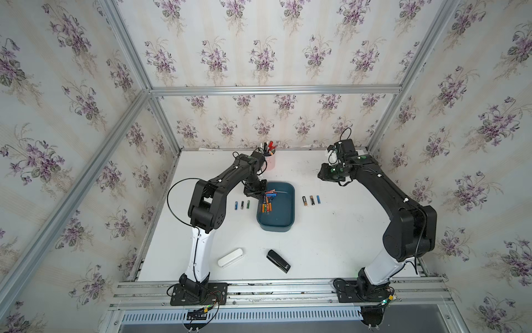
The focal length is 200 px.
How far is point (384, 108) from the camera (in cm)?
106.1
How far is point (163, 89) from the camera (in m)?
0.951
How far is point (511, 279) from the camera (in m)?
0.583
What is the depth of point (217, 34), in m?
0.813
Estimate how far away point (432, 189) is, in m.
0.852
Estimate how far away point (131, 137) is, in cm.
86.7
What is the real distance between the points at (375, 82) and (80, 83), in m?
1.159
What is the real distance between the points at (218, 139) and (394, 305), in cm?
111.2
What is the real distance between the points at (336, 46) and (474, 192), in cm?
74.2
